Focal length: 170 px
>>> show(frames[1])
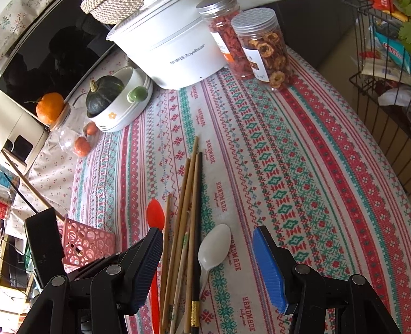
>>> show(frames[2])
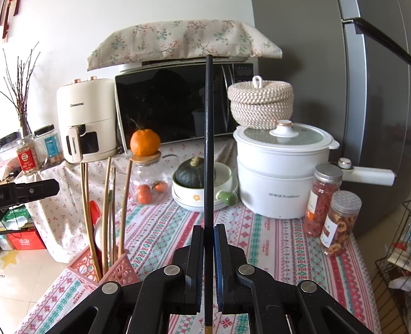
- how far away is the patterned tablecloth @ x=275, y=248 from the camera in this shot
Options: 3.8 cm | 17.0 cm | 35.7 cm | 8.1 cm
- 35.7 cm
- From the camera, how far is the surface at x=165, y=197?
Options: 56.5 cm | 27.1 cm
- 56.5 cm
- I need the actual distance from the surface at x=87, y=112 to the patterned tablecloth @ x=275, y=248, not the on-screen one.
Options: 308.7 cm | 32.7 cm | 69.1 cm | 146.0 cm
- 69.1 cm
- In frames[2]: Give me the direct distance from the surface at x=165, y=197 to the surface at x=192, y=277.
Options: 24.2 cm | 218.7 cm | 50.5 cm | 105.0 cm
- 50.5 cm
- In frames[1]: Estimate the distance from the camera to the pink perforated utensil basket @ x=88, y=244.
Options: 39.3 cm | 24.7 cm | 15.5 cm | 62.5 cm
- 24.7 cm
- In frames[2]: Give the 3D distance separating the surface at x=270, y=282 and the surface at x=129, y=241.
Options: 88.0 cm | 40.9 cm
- 40.9 cm
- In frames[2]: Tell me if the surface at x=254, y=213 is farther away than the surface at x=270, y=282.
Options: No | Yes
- Yes
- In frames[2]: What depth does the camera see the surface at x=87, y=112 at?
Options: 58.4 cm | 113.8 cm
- 58.4 cm
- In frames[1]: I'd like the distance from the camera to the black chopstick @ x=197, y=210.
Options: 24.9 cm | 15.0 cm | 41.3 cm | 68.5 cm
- 24.9 cm
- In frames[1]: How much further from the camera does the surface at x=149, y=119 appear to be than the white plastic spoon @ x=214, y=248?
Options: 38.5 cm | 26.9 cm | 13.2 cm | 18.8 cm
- 18.8 cm
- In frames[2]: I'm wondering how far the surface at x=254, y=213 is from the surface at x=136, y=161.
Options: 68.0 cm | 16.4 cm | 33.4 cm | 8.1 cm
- 33.4 cm
